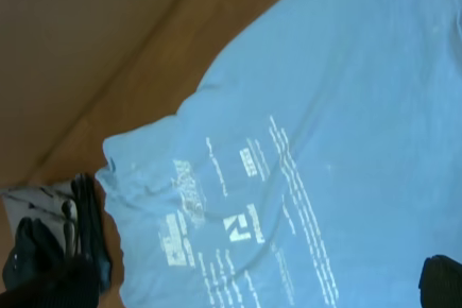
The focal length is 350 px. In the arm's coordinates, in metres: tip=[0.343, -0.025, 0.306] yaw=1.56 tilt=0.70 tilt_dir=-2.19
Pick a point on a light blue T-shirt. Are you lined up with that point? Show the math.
Light blue T-shirt: at (345, 161)
Where the gripper would land if lowered straight down: (435, 168)
Offset right in the picture ≈ -0.097 m
Offset up in the picture ≈ 0.001 m
Picture right, in the arm's axes = (cos(yaw), sin(yaw)) = (cos(1.56), sin(1.56)) = (0.011, 1.000)
Picture up, in the arm's axes = (-sin(yaw), cos(yaw)) = (-1.000, 0.011)
Move = offset right * picture right + offset up * picture up = -0.097 * (0.011, 1.000) + 0.001 * (-1.000, 0.011) = (-0.002, -0.097) m
Goal = tip + move = (0.343, -0.025) + (-0.002, -0.097) = (0.341, -0.122) m
Length of the move = sqrt((-0.002)^2 + (-0.097)^2) = 0.097 m
Lined up (within 0.02 m)? 0.097 >= 0.02, so no
